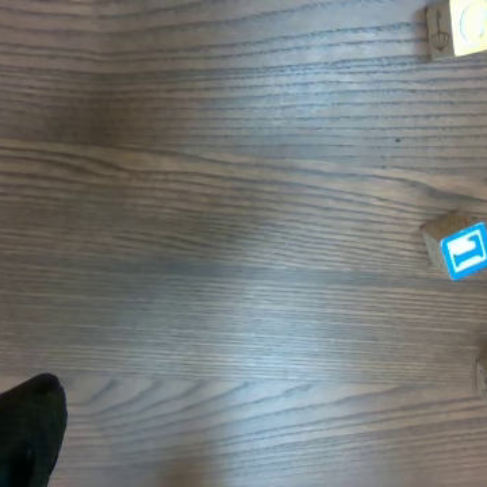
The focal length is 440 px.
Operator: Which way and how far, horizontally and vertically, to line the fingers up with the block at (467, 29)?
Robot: Right by 9.7 centimeters, up by 7.3 centimeters.
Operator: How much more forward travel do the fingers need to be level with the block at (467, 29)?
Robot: 19.0 centimeters.
